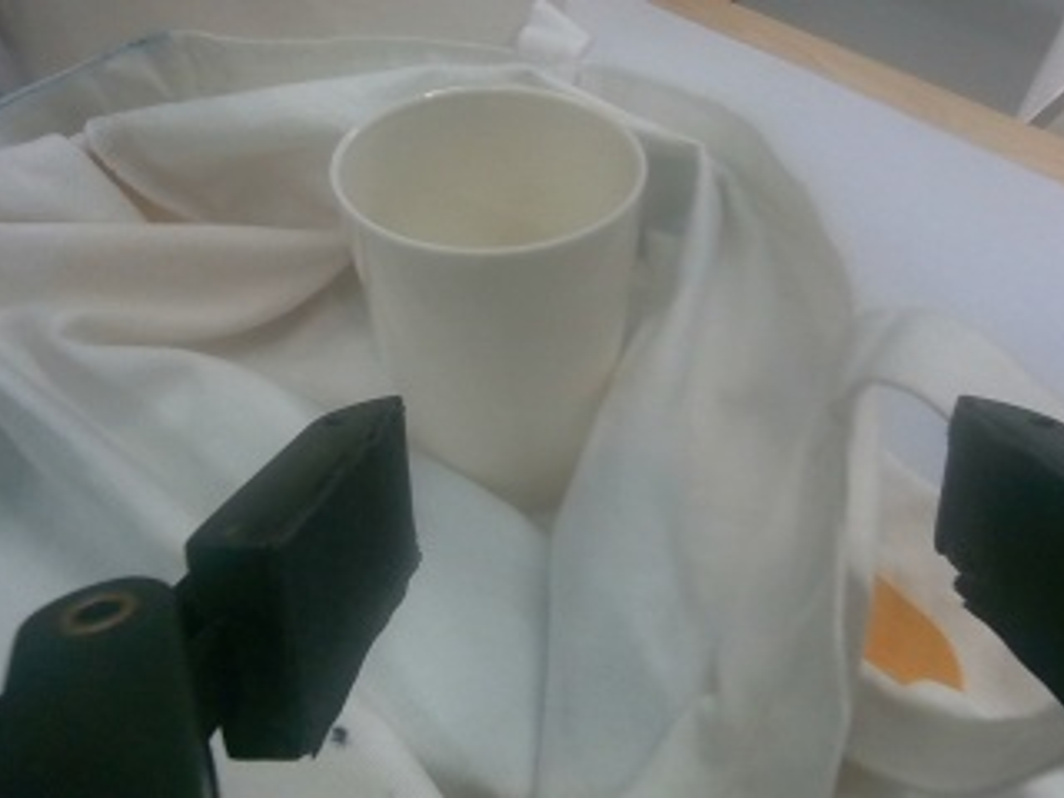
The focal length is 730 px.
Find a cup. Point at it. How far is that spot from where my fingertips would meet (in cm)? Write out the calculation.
Where the fingertips would meet: pixel (667, 440), depth ~ 11.2 cm
Cup: pixel (527, 340), depth ~ 16.5 cm
Forward = object depth - fingertip depth = 16.5 - 11.2 = 5.3 cm
Right of the fingertips ~ -2.8 cm
Down from the fingertips ~ -2.0 cm
Total distance = sqrt(forward**2 + right**2 + down**2) = sqrt(5.3**2 + (-2.8)**2 + (-2.0)**2) = 6.3 cm
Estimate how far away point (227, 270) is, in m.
0.226
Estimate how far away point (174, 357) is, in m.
0.196
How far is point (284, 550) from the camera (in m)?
0.060
